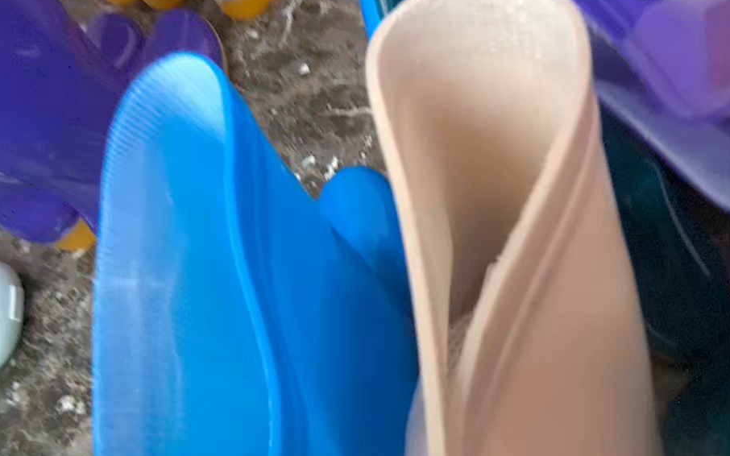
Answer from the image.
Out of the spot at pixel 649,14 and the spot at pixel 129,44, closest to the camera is the spot at pixel 649,14.
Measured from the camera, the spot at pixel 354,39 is 21.6 inches away.
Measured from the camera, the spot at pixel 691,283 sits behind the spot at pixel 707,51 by 4.1 inches.
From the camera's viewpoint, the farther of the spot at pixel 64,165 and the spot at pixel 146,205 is the spot at pixel 64,165.
